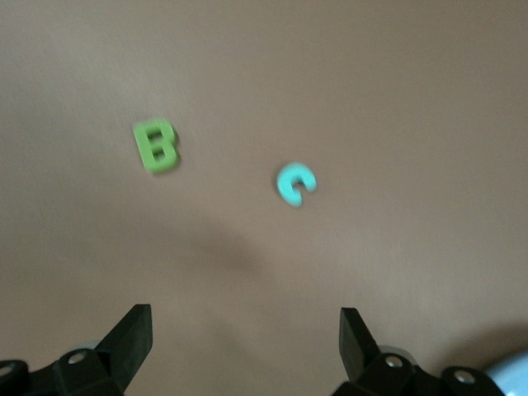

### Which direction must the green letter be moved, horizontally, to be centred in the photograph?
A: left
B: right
B: right

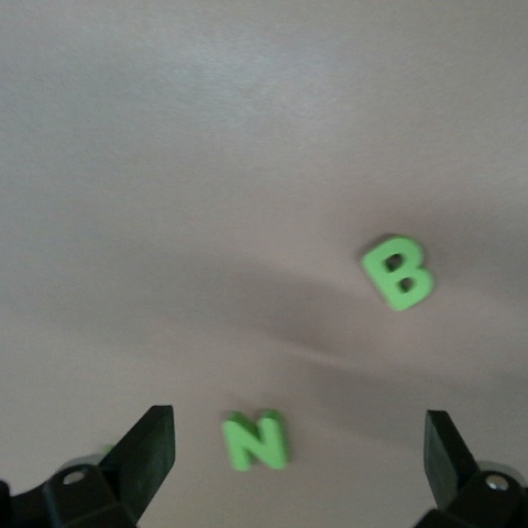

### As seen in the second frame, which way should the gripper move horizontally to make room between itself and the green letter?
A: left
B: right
A: left

